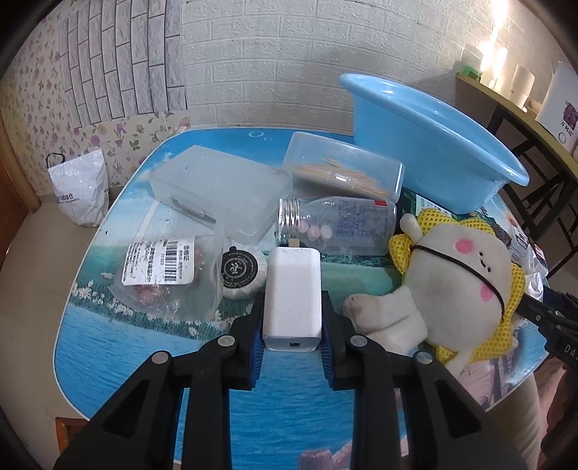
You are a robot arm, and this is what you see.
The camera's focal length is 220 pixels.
The point at (343, 170) further away than the labelled bag at (163, 275)?
=> yes
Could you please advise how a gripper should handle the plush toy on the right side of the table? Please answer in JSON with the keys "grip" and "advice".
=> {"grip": "gentle but secure", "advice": "Grasp the soft body, lift it slowly and avoid pulling on any loose parts."}
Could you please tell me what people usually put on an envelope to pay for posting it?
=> A postage stamp
Tell me if the pill bottle at (336, 224) is beyond 60 mm from the camera.
=> yes
What's the range from the camera to the basin at (434, 145)? A rough figure will do.
=> 136 mm
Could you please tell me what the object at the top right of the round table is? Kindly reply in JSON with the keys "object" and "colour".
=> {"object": "basin", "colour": "blue"}
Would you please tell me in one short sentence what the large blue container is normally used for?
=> It is normally used for holding water for washing things.
What's the as-the-crow-flies distance from the point at (293, 293) to the point at (343, 170)? A rough figure will do.
=> 101 mm
